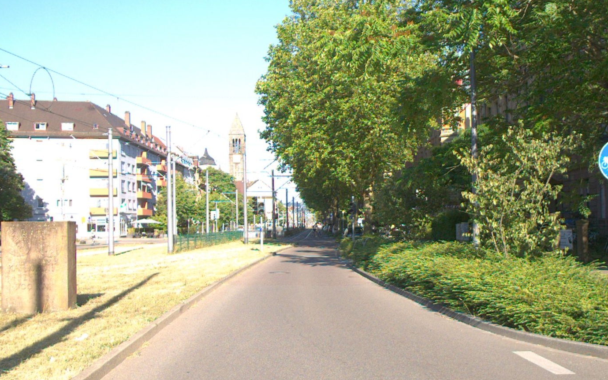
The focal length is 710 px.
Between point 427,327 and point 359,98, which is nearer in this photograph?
point 427,327

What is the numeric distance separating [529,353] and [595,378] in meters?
1.47

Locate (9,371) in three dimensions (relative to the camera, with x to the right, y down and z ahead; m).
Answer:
(-3.08, 1.81, 7.48)

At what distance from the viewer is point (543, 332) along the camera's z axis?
953 centimetres

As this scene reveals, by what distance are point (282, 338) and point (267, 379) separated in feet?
9.43

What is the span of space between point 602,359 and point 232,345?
4651mm

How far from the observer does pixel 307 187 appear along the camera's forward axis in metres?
52.2

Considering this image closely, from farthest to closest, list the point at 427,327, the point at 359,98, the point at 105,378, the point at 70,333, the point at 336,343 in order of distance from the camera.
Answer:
the point at 359,98 → the point at 427,327 → the point at 70,333 → the point at 336,343 → the point at 105,378

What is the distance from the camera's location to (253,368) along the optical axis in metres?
7.75

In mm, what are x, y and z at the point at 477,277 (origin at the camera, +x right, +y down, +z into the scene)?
(2908, 1407, 11821)

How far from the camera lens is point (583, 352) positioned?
8.65 meters

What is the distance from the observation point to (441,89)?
60.8 feet

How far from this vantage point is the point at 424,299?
577 inches

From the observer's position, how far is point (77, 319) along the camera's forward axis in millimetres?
12224

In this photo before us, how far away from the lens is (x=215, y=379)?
7.19 meters

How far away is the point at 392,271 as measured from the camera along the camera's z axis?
18.5m

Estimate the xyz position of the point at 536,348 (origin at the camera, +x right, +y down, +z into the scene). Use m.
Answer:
(3.01, 1.95, 9.09)

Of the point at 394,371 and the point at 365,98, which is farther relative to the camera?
the point at 365,98

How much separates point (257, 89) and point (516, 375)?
43701mm

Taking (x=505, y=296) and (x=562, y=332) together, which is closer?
(x=562, y=332)

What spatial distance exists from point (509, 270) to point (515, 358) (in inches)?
144

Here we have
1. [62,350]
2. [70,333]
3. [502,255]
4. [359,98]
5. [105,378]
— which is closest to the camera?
[105,378]

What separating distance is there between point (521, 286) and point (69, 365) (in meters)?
6.76
